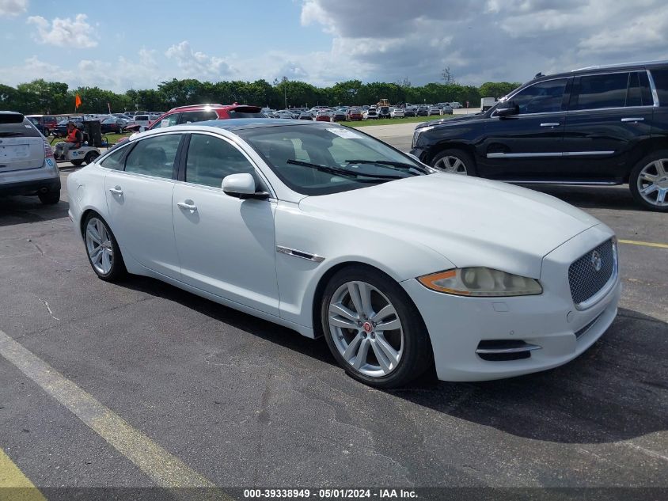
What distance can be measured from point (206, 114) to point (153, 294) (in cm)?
725

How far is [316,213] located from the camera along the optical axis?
3.40 metres

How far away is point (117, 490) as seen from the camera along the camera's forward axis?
248 cm

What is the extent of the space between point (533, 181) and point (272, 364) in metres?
6.04

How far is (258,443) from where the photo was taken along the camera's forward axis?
109 inches

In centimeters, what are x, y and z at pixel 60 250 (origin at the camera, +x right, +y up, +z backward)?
(-333, 0, -686)

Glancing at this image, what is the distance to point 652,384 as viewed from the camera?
10.3 feet

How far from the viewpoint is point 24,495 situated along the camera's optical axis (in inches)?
97.6

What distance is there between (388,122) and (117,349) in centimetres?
5522

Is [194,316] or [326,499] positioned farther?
[194,316]

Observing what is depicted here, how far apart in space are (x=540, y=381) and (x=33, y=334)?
3.62 meters

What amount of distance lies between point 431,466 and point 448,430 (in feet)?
1.02

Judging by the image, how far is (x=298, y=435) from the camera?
111 inches

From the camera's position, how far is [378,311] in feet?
10.3

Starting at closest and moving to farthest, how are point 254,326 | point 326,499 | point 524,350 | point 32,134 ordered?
1. point 326,499
2. point 524,350
3. point 254,326
4. point 32,134

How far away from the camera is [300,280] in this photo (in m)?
3.44

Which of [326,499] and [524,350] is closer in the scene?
[326,499]

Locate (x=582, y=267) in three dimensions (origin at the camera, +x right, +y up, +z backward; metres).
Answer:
(1.34, -0.09, -3.04)

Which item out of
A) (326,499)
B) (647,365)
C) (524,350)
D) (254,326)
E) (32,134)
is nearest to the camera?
(326,499)

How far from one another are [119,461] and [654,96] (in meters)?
7.69

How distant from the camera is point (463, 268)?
2812mm

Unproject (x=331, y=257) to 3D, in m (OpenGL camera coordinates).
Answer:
(-0.02, -0.04, -3.23)

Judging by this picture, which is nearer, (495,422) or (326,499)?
(326,499)
